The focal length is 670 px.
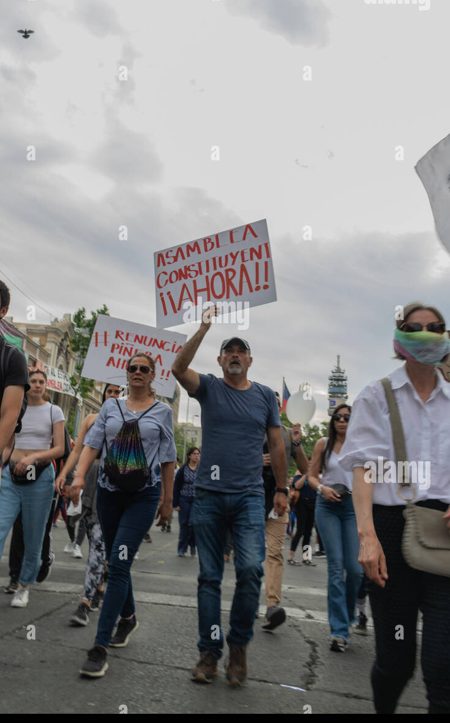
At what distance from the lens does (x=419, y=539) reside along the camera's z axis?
2.61m

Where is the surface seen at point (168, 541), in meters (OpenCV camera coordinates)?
(-1.21, 3.85, 14.39)

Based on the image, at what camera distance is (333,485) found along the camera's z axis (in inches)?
225

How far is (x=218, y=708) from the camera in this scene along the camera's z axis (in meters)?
3.47

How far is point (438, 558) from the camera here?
2.59 m

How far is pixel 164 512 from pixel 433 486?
2621 millimetres

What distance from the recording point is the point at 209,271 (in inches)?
239

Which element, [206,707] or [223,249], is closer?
[206,707]

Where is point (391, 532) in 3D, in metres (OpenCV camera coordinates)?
(0.68, 0.70, 2.75)

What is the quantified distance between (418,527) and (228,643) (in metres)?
1.93

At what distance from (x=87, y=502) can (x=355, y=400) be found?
488cm

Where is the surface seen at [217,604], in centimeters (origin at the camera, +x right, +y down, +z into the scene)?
(-5, 150, 417)

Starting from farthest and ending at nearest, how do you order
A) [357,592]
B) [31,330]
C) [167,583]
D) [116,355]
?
[31,330] > [116,355] > [167,583] > [357,592]

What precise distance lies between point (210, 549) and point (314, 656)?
1.37m

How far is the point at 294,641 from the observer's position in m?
5.35

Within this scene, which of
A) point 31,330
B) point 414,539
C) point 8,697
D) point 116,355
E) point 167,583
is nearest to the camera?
point 414,539

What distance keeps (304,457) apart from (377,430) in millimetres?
3984

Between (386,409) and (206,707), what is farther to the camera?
(206,707)

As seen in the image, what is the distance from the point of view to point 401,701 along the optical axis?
12.9ft

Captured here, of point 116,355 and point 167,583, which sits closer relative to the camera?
point 167,583

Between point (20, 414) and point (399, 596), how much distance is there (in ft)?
7.24

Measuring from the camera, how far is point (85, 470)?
470cm

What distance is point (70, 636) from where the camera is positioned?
472 centimetres
